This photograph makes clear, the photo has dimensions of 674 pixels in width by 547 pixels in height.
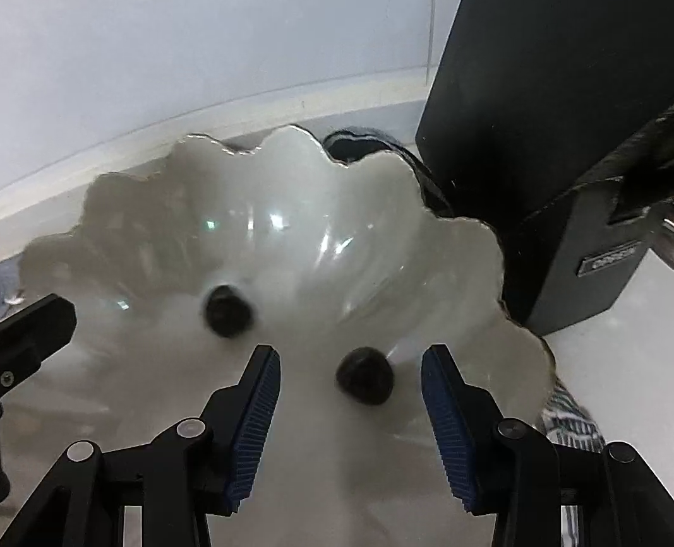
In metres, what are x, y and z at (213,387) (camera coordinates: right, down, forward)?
(-0.069, 0.064, 0.203)

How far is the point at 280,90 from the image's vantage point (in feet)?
0.827

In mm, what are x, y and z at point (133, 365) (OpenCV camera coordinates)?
(-124, 57, 210)

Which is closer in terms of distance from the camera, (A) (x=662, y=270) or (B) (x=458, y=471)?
(B) (x=458, y=471)

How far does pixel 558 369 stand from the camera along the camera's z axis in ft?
0.649

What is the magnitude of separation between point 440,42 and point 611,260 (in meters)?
0.192

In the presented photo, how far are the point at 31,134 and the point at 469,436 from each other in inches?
12.82

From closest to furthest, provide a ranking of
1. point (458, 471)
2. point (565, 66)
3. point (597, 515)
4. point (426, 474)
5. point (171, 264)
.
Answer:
point (597, 515) < point (458, 471) < point (565, 66) < point (426, 474) < point (171, 264)

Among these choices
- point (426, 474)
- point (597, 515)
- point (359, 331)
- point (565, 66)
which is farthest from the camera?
point (359, 331)

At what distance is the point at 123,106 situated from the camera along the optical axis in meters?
0.227

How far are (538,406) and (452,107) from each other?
0.156 m

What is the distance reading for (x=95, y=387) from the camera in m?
0.198

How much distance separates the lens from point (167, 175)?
0.714 ft

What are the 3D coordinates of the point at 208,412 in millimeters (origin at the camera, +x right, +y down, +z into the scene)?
(-31, 34, 86)

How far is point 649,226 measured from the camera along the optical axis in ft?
0.471

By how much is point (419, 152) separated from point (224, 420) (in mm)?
251

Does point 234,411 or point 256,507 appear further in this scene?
point 256,507

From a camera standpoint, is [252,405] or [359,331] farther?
[359,331]

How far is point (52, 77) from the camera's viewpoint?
186mm

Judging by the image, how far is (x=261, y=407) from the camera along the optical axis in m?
0.097

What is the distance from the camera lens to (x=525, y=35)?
0.358ft

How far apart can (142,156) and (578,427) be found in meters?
0.335

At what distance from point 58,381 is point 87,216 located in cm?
10.4
